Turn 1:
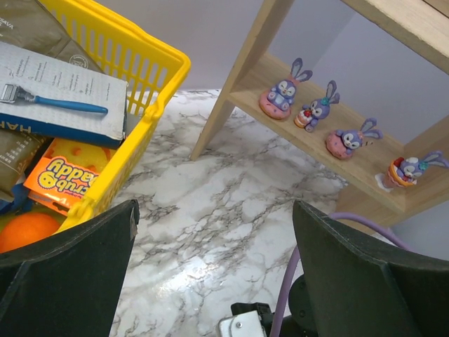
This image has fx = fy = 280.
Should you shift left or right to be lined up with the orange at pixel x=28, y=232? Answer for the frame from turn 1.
Left.
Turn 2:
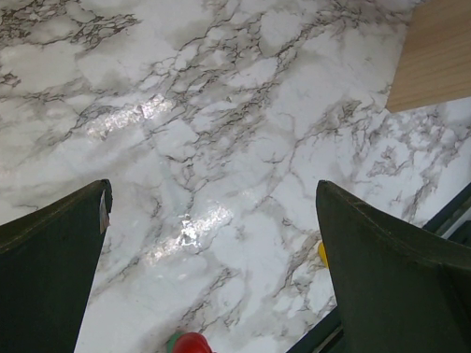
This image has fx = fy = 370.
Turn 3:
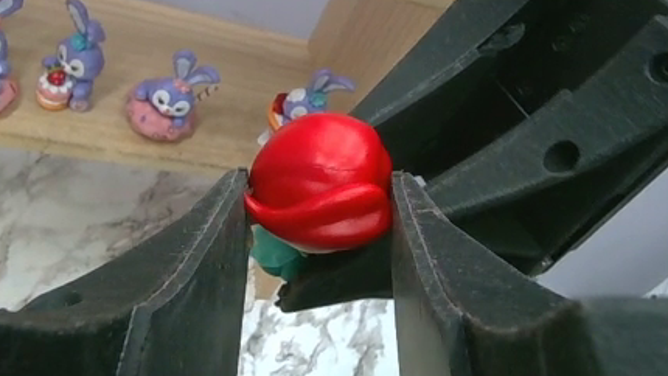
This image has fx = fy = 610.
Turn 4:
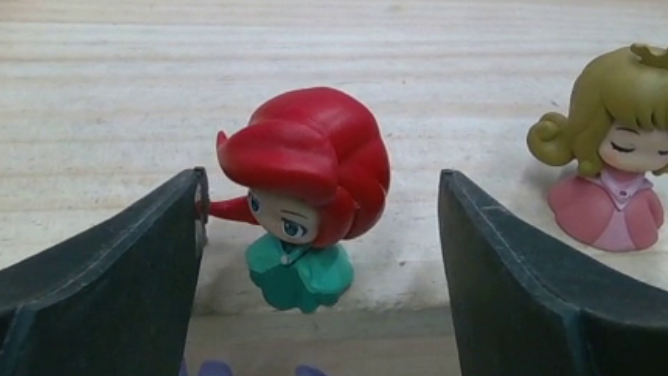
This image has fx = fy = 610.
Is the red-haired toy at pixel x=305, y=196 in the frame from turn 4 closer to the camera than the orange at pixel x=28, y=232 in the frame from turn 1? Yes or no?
Yes.
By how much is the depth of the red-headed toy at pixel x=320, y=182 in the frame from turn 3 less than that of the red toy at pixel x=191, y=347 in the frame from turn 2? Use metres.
0.167 m.
